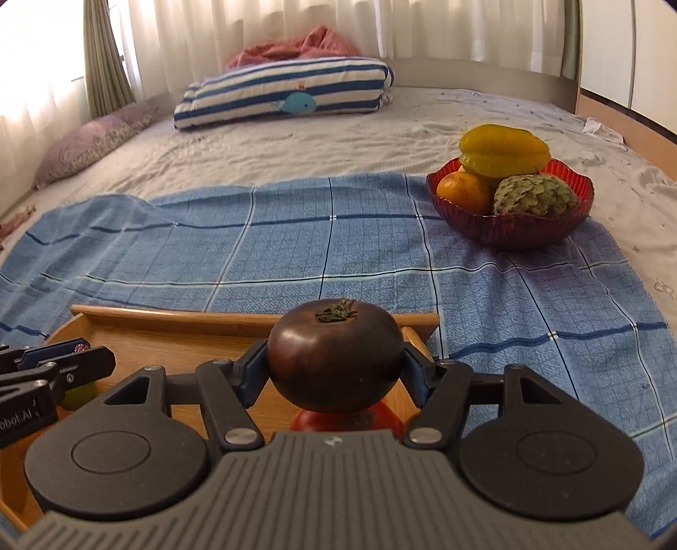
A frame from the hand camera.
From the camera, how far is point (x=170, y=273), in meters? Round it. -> 0.33 m
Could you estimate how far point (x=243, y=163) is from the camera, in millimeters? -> 582 mm
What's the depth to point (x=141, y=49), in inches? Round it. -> 42 in
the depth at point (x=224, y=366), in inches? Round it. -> 4 in
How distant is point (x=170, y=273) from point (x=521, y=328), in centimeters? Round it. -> 36 cm
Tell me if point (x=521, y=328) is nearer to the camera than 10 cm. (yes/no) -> no
